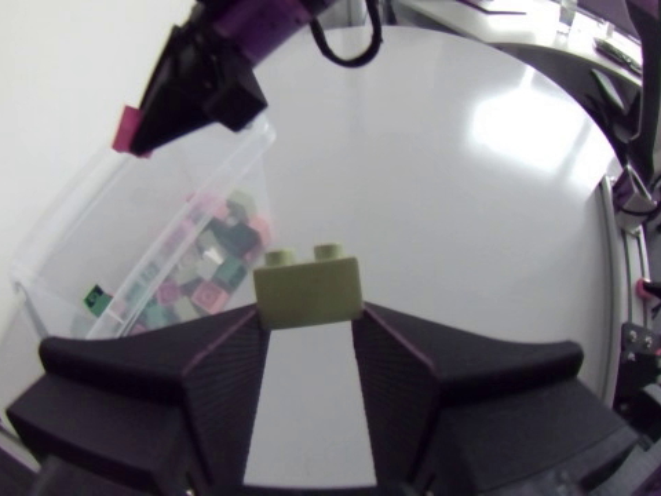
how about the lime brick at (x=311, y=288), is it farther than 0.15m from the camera nope
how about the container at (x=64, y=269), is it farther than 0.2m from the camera yep
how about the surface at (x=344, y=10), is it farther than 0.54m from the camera yep
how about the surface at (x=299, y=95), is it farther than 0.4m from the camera yep
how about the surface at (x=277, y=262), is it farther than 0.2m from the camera nope
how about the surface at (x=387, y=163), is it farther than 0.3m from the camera yep
